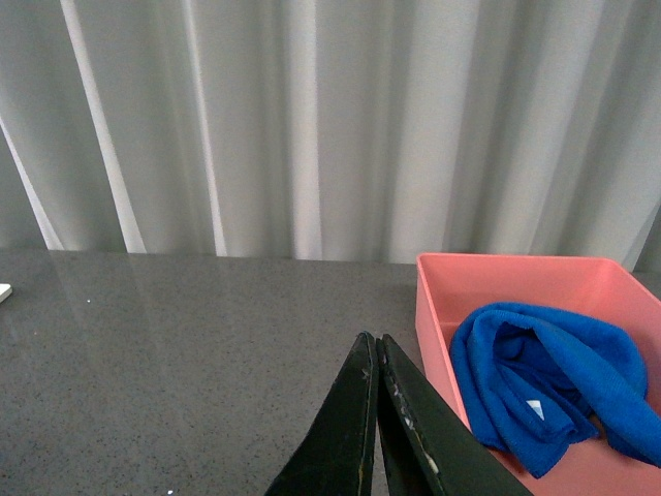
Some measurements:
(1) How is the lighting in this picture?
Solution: Fairly even and clear
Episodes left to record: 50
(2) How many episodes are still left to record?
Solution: There are 50 episodes left to record.
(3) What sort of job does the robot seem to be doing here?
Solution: Possibly handling cloth
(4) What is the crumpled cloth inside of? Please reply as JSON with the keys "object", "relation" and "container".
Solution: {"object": "blue cloth", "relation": "in", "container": "pink bin"}
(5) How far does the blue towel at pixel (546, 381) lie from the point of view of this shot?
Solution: approx. 16.3 in
